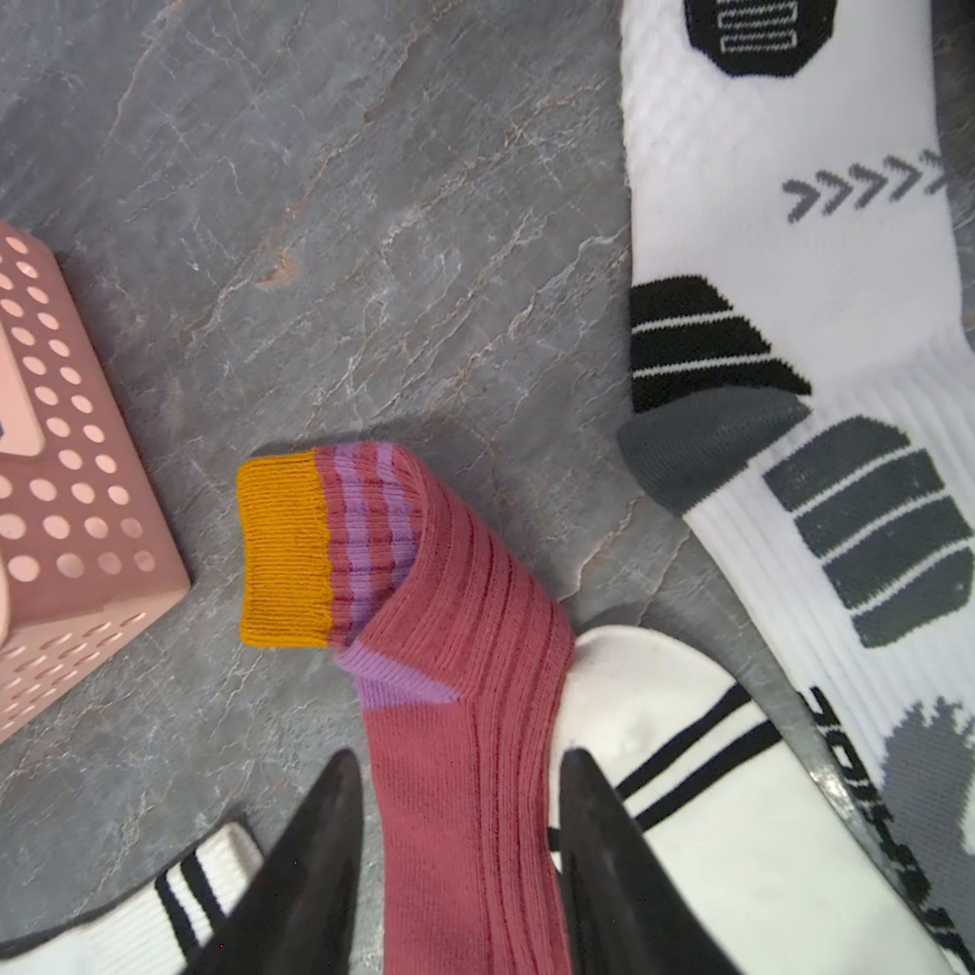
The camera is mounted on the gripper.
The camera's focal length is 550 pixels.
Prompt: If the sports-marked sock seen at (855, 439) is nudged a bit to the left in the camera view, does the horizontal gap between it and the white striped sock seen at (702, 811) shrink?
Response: Yes.

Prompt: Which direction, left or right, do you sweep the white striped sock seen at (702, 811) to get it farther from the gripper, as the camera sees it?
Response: Right.

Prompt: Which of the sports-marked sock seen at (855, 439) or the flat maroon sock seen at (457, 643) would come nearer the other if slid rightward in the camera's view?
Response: The flat maroon sock.

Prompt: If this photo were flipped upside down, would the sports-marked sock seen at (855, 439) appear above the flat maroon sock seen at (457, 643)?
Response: No.

